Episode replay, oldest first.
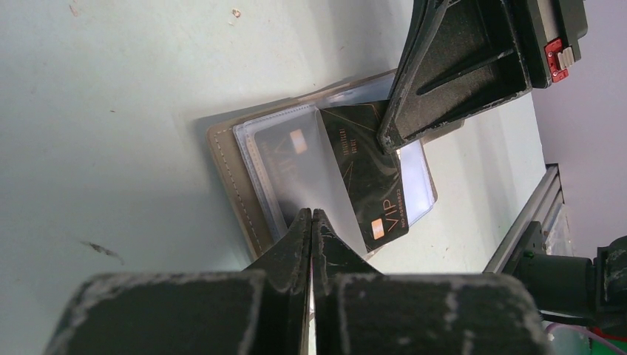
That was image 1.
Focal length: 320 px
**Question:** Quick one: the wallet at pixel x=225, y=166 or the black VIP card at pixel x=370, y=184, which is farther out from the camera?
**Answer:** The black VIP card.

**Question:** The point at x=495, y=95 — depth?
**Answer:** Its depth is about 6.7 inches.

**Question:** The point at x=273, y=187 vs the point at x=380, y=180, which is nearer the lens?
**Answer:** The nearer one is the point at x=273, y=187.

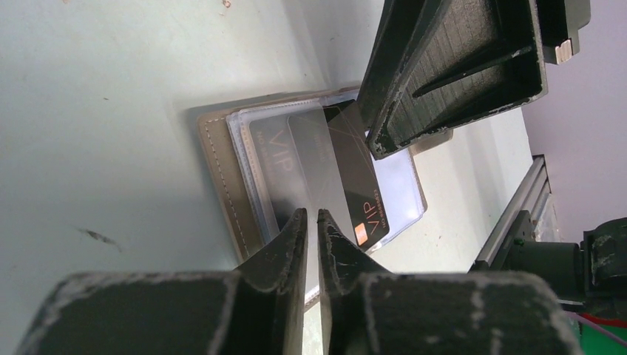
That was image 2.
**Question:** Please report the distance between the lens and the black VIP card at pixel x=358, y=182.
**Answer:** The camera is 7.3 inches from the black VIP card at pixel x=358, y=182.

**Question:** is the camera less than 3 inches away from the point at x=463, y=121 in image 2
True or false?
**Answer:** false

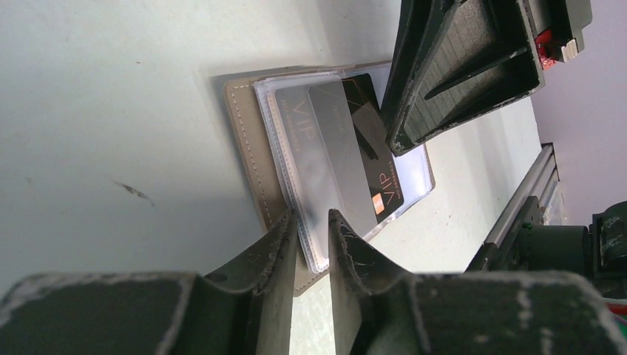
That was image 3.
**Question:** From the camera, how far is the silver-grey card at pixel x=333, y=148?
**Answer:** Around 6.5 inches.

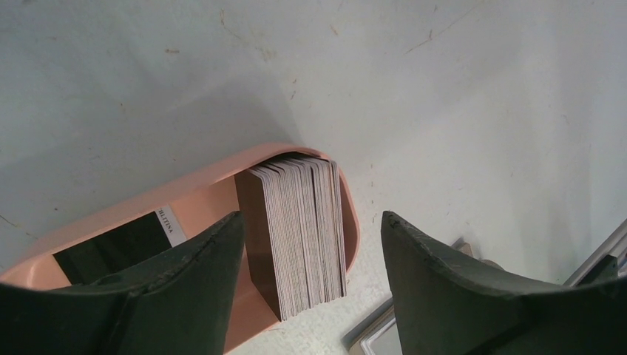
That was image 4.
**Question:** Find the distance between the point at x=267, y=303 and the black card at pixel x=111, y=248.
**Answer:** That's roughly 3.9 inches.

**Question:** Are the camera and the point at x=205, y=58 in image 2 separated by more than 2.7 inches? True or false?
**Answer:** true

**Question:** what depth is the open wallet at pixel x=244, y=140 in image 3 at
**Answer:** About 5.5 inches from the camera.

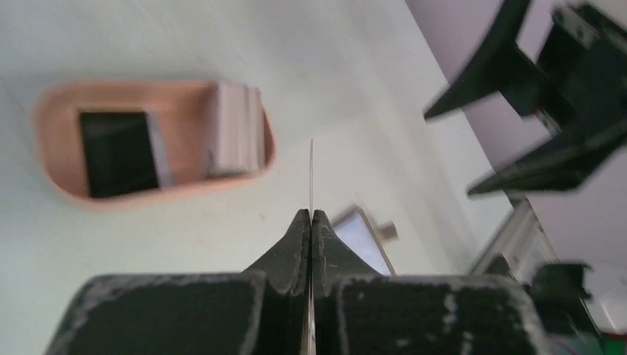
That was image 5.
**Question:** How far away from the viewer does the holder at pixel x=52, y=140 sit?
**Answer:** That's 10.0 inches.

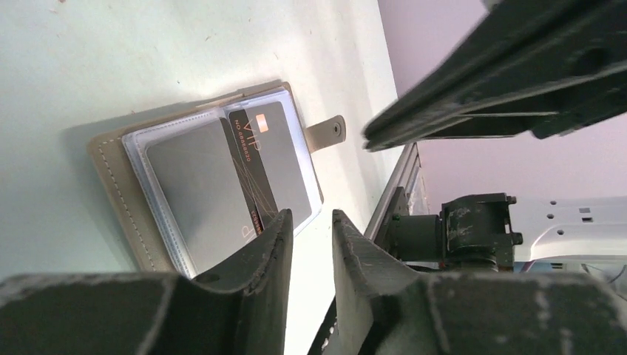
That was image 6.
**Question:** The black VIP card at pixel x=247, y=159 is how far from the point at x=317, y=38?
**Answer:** approx 7.3 inches

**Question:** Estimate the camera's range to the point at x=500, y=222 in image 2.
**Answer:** The camera is 15.3 inches from the point at x=500, y=222 in image 2.

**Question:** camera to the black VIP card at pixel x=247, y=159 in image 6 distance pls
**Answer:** About 7.3 inches.

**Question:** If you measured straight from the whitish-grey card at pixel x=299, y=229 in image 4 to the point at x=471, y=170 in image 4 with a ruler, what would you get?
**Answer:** I get 8.3 inches.

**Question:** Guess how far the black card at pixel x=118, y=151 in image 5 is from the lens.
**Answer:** Estimated at 11.1 inches.

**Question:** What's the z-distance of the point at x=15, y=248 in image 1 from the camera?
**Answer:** I'd estimate 3.6 inches.

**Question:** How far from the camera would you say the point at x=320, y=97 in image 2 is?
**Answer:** Estimated at 6.8 inches.

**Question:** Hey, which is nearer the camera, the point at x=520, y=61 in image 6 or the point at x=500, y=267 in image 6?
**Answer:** The point at x=520, y=61 in image 6 is in front.

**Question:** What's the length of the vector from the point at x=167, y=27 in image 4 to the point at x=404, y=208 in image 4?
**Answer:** Roughly 8.7 inches.

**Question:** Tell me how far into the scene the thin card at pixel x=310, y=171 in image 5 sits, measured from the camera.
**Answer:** Estimated at 15.7 inches.

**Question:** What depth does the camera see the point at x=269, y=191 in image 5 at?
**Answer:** 14.1 inches from the camera.

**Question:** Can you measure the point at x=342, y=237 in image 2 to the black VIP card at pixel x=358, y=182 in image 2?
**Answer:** Estimated: 3.2 inches.

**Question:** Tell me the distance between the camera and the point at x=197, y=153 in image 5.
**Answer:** It's roughly 12.7 inches from the lens.

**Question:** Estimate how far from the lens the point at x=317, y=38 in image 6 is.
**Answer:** Maybe 12.3 inches.

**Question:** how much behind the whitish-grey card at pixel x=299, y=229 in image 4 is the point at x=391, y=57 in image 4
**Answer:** By about 2.7 inches.

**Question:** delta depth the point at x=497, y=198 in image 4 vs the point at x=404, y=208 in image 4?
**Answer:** The point at x=497, y=198 in image 4 is 2.1 inches farther back.

